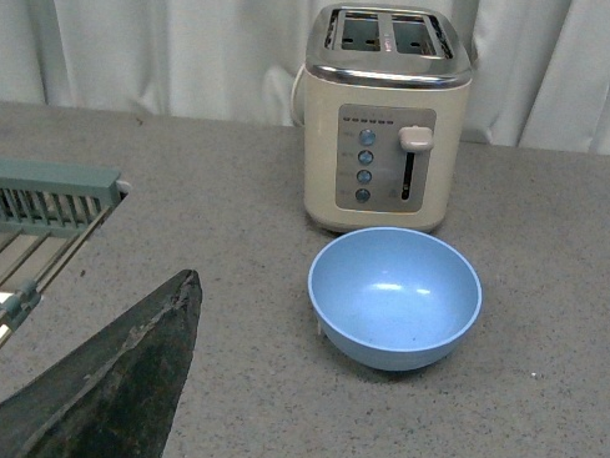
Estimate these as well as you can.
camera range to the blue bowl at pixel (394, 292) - 44.8 cm.
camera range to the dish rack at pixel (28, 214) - 61.0 cm.
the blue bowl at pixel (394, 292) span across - 13.1 cm.
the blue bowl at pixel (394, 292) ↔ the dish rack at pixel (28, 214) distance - 47.4 cm.
